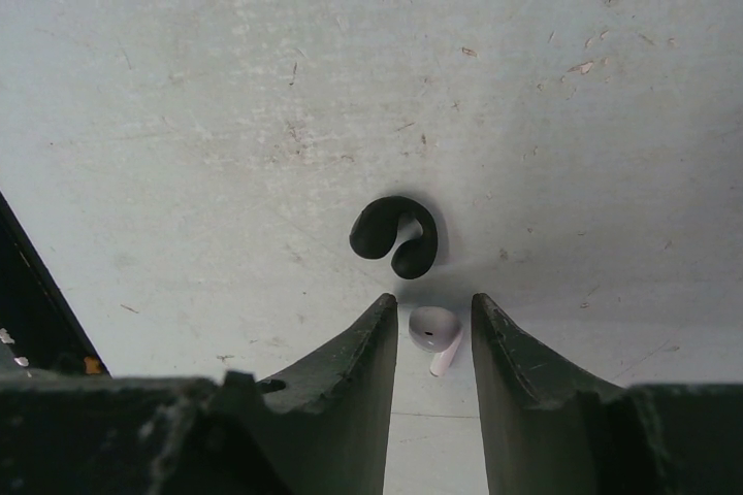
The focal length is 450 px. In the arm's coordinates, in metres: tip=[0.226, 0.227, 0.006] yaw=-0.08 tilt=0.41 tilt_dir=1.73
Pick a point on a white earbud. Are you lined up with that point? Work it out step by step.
White earbud: at (434, 324)
Going straight down, the gripper lands at: (432, 297)
Offset right in the image ≈ 0.002 m
Offset up in the image ≈ -0.007 m
Image right, in the arm's axes = (cos(yaw), sin(yaw)) = (cos(-0.08), sin(-0.08)) = (0.997, -0.080)
Image up, in the arm's axes = (-sin(yaw), cos(yaw)) = (0.080, 0.997)
Move = offset right · image right + offset up · image up = 0.002 · (0.997, -0.080) + (-0.007) · (0.080, 0.997) = (0.001, -0.007) m
Target = tip + move = (0.226, 0.227) + (0.001, -0.007) = (0.227, 0.220) m
Distance to move = √(0.001² + (-0.007)²) = 0.007 m
Lined up (within 0.02 m)? 0.007 < 0.02, so yes
